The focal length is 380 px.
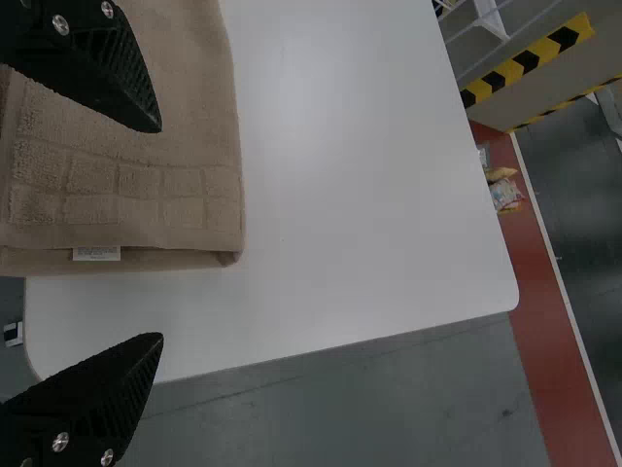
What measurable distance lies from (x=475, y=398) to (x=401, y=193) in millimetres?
1614

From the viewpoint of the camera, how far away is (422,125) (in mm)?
546

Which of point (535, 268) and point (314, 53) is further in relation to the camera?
point (535, 268)

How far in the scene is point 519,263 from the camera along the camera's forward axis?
7.875 ft

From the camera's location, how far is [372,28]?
0.55 m

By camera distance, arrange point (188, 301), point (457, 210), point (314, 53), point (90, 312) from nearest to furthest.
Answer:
point (90, 312) < point (188, 301) < point (314, 53) < point (457, 210)

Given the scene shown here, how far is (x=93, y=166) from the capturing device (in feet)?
0.83

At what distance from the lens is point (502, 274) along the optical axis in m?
0.55

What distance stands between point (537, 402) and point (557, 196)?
1.88 m

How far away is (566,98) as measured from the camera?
8.185 feet

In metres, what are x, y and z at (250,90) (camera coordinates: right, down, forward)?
(-0.063, -0.136, 0.371)

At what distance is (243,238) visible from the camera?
0.962 ft

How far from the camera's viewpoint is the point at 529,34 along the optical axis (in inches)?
79.95

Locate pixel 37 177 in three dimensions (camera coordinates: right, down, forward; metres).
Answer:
(-0.171, -0.033, 0.234)

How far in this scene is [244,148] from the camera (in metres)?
0.34

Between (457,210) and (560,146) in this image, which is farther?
(560,146)

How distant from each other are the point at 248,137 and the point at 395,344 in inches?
52.52

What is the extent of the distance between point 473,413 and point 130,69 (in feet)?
6.32

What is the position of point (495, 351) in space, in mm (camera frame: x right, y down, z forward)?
(912, 613, 1930)

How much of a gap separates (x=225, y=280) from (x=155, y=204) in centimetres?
7.6

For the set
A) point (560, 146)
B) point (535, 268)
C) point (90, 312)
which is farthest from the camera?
point (560, 146)

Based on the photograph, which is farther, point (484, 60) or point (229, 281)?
point (484, 60)

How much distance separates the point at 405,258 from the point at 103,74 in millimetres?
360
